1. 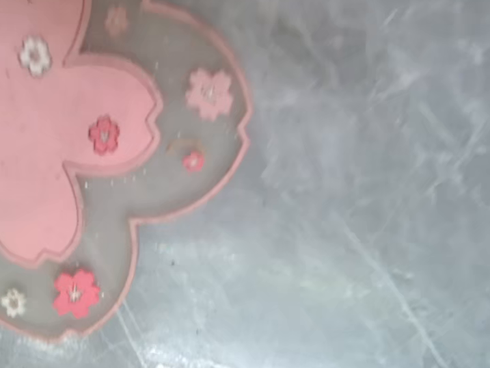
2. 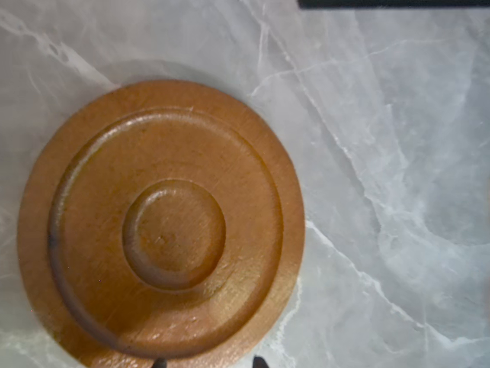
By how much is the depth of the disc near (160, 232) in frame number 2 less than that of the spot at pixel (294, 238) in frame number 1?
5.4 cm
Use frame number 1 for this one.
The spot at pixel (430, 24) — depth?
~15.6 cm
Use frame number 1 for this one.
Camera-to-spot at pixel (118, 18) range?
~13.6 cm
